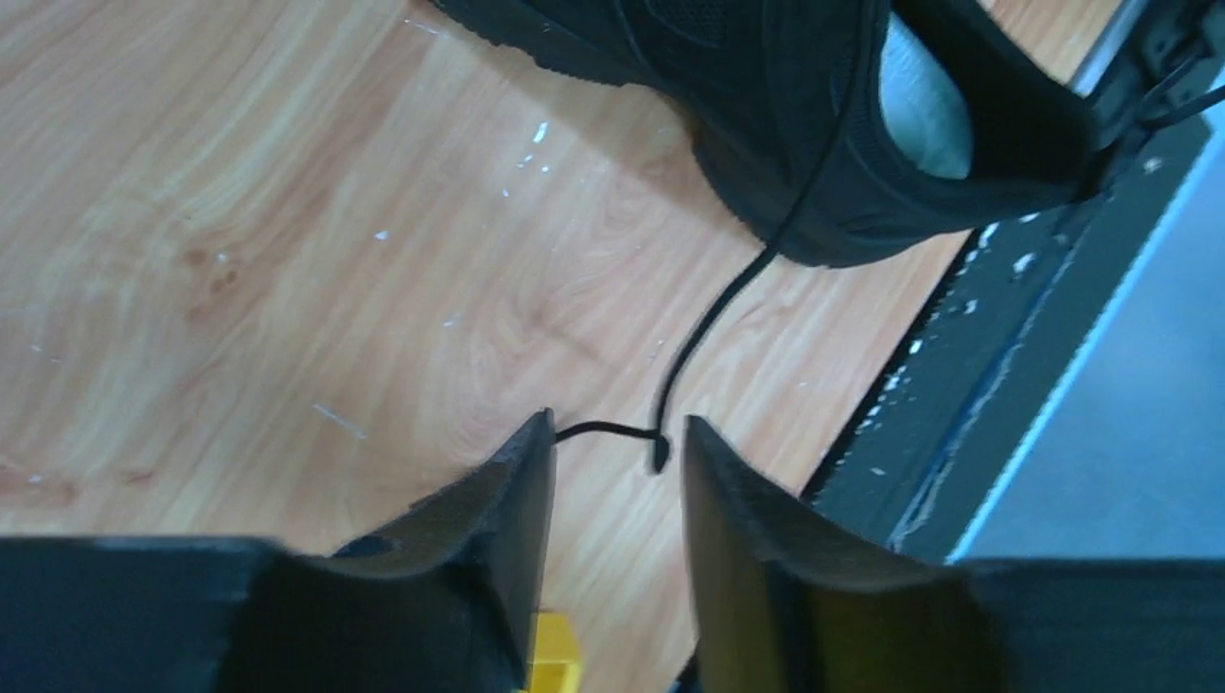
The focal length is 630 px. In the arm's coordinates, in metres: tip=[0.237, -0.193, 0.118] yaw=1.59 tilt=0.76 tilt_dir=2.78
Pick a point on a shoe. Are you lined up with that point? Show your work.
Shoe: at (962, 155)
Spot straight below the gripper: (523, 343)
Gap right in the image: about 0.150 m
Gap up in the image: about 0.075 m
Image right, in the arm's axes = (cos(yaw), sin(yaw)) = (cos(1.59), sin(1.59)) = (-0.019, 1.000)
Image up, in the arm's axes = (-sin(yaw), cos(yaw)) = (-1.000, -0.019)
Move = gap right * image right + gap up * image up = 0.150 * (-0.019, 1.000) + 0.075 * (-1.000, -0.019) = (-0.078, 0.149) m
Goal = tip + move = (0.237, -0.193) + (-0.078, 0.149) = (0.159, -0.044) m
Length of the move = sqrt((-0.078)^2 + 0.149^2) = 0.168 m
Lined up (within 0.02 m)? 0.168 >= 0.02, so no
